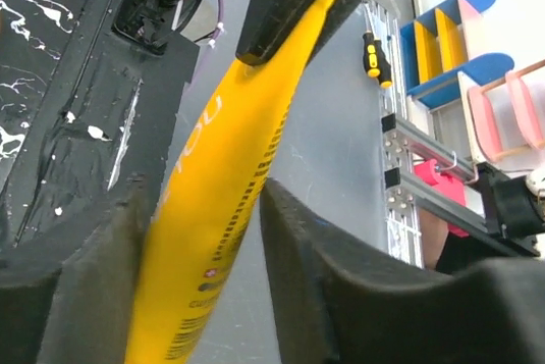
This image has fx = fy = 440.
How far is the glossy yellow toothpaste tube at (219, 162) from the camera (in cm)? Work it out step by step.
Actual size ~ 2.2 cm
Endpoints: (184, 148), (264, 180)
Size in the image = sqrt((264 - 184)**2 + (180 - 148)**2) = 86 px
Depth = focal length * actual size / size in the image = 440 * 2.2 / 86 = 11.3 cm
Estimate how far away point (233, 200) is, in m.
0.109
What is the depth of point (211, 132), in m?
0.107
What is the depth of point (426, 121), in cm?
241.8
